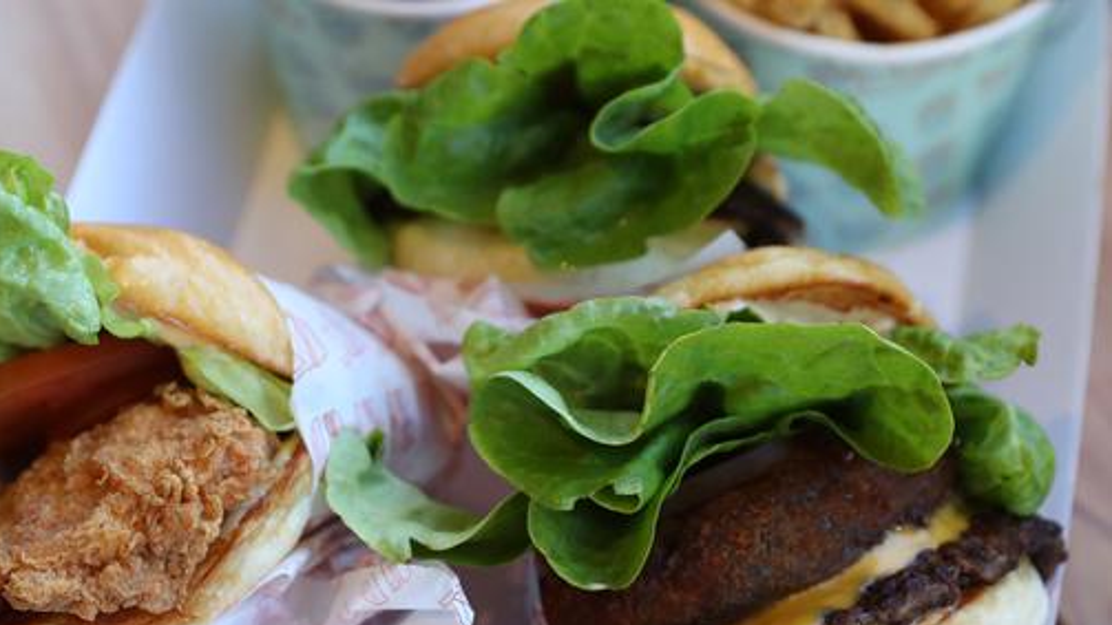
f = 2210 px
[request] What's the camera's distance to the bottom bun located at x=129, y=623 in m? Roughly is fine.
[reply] About 0.44 meters.
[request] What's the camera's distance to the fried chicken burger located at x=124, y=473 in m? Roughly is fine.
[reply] About 0.44 meters.
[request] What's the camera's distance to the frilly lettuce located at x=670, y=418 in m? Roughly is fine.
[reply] About 0.44 meters.
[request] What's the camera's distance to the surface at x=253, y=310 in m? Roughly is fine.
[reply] About 0.45 meters.
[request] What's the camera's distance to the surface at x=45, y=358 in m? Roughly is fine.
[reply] About 0.45 meters.
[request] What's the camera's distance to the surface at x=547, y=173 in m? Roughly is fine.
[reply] About 0.52 meters.
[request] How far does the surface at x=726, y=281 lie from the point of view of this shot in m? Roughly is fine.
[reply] I'd say 0.47 meters.
